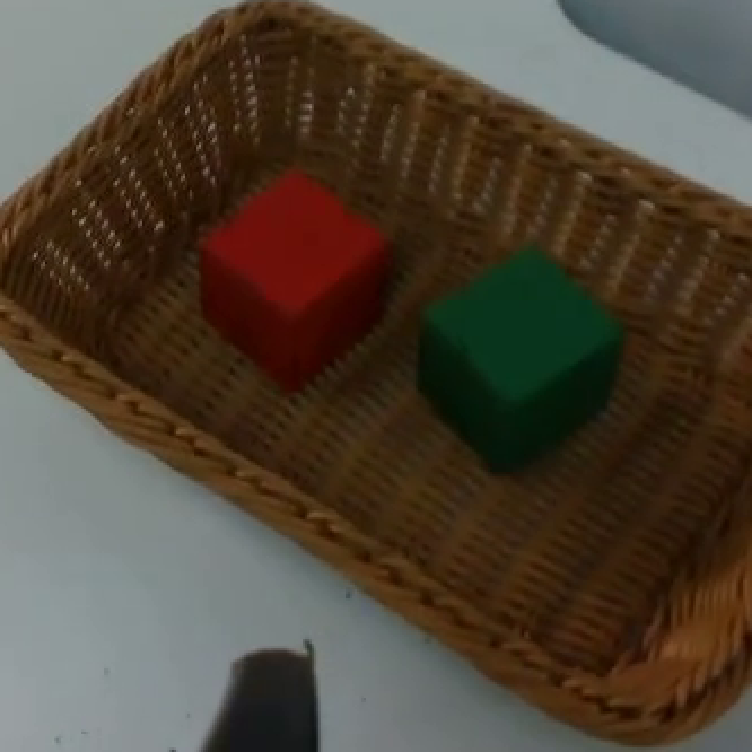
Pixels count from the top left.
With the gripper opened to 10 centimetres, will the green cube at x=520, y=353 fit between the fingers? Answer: yes
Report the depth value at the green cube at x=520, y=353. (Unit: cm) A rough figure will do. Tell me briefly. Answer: Its depth is about 46 centimetres.
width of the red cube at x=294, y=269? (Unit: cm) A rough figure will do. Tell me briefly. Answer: Close to 7 centimetres.
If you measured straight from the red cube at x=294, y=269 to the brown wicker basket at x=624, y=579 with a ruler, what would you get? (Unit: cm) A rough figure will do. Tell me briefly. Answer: Just about 15 centimetres.
